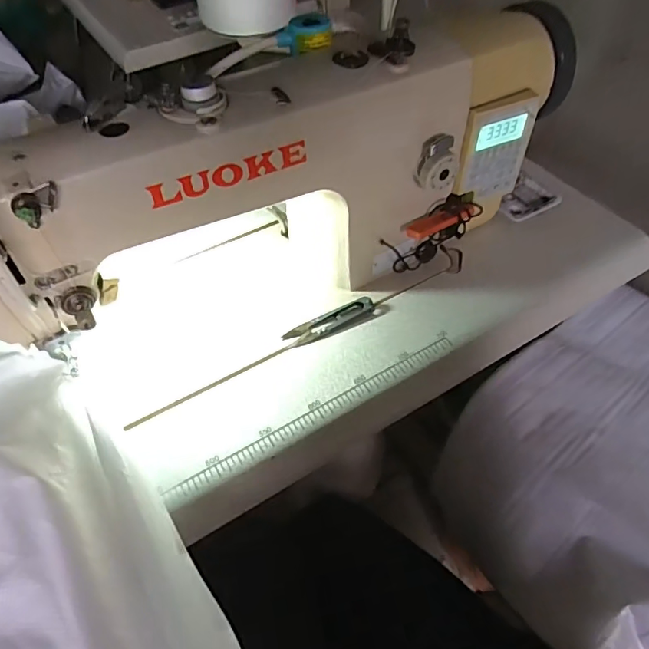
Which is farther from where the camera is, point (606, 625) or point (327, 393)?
point (606, 625)

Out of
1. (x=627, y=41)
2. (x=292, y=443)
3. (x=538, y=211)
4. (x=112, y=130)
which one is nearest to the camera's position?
(x=112, y=130)

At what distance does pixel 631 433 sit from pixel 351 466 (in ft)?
1.242

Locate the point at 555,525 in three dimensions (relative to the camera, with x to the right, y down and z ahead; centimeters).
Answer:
(27.4, 24.0, 60.6)

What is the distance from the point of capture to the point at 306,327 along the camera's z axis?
0.526 meters

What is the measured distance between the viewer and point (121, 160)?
351 mm

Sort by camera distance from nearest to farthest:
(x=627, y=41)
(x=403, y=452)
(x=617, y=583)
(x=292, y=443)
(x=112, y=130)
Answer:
(x=112, y=130)
(x=292, y=443)
(x=617, y=583)
(x=627, y=41)
(x=403, y=452)

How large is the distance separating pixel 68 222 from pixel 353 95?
0.763 ft

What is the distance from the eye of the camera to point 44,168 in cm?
33.6

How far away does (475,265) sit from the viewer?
58.5 cm

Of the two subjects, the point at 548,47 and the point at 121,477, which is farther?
the point at 548,47

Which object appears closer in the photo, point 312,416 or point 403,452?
point 312,416

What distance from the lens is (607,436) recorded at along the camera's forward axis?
67.5 centimetres

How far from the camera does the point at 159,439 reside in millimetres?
439

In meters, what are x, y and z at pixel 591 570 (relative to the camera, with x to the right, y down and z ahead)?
(0.298, 0.274, 0.568)

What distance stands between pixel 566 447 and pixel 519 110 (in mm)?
414

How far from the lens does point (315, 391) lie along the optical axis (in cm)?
48.1

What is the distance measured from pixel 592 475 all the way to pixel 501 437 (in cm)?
11.2

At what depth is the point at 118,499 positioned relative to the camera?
1.252 feet

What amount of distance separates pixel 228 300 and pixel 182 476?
0.758 feet

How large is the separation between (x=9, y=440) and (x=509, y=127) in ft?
1.727

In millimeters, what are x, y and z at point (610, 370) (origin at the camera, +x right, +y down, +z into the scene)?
(413, 66, 736)

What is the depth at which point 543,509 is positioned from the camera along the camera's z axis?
24.28 inches
